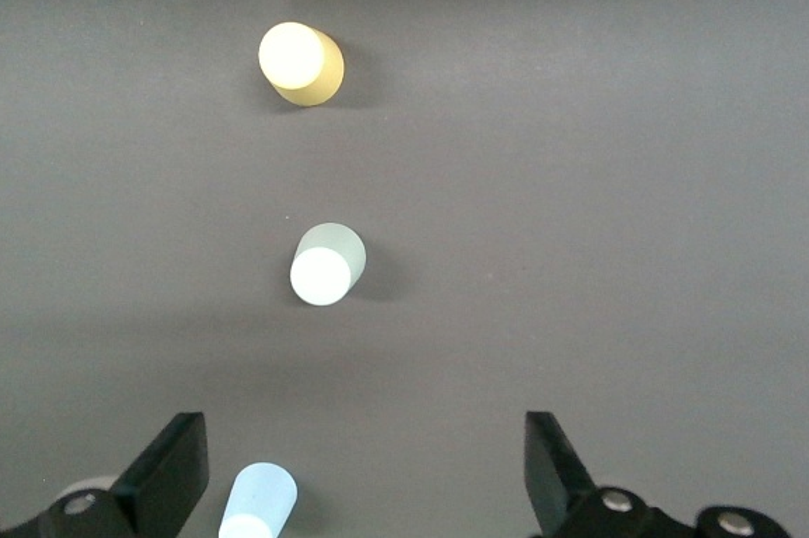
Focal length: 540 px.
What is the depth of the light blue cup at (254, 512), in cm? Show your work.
Physical span ≈ 6.9 cm
Edges: (228, 499), (284, 527)
Apparent span = √((284 - 228)² + (527 - 499)²) = 63 px
Depth = focal length × physical span / apparent span = 540 × 6.9 / 63 = 59.1 cm
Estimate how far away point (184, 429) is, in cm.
13.8
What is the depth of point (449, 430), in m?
0.629
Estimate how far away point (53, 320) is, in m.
0.610
